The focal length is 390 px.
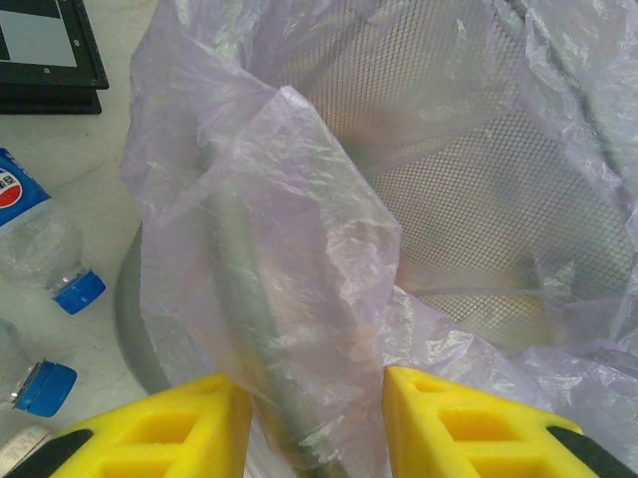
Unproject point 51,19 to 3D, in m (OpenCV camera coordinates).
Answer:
(-0.200, -0.169, 0.296)

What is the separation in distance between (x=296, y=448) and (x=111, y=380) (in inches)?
10.56

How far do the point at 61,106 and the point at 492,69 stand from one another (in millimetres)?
323

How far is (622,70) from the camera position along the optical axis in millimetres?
202

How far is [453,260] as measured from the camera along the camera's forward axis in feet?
0.951

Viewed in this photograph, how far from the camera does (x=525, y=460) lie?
5.7 cm

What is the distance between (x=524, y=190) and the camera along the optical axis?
0.819ft

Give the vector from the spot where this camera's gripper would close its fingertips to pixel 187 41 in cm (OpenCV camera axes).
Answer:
(-3.1, -8.3, 0.0)

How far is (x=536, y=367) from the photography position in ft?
0.742

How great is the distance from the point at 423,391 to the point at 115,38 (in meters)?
0.420

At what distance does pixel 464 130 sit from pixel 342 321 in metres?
0.217

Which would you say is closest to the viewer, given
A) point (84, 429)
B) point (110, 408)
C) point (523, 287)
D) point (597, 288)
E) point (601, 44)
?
point (84, 429)

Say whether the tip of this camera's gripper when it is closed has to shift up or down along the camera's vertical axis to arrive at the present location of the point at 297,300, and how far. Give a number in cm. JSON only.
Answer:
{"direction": "up", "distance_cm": 2.3}

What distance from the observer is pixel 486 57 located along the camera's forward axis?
0.228m

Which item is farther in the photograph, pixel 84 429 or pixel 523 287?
pixel 523 287

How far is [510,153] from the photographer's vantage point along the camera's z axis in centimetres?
24.8

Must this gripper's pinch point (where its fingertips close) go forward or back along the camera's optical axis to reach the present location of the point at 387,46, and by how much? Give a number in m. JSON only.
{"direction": "forward", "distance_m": 0.137}

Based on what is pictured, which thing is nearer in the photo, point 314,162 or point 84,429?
point 84,429

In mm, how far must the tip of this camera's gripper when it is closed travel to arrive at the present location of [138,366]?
260

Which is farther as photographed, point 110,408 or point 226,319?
point 110,408

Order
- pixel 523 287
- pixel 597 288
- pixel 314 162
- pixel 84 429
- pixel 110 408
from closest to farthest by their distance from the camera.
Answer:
pixel 84 429, pixel 314 162, pixel 597 288, pixel 523 287, pixel 110 408

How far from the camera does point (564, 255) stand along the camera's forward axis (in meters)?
0.240

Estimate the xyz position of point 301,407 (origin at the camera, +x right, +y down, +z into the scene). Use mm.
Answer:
(-2, 33, 77)

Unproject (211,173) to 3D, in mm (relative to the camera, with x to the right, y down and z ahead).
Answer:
(-21, -14, 80)

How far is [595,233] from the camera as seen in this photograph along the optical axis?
0.230 meters

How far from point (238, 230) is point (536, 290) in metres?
0.234

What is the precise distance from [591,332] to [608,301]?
2.0 centimetres
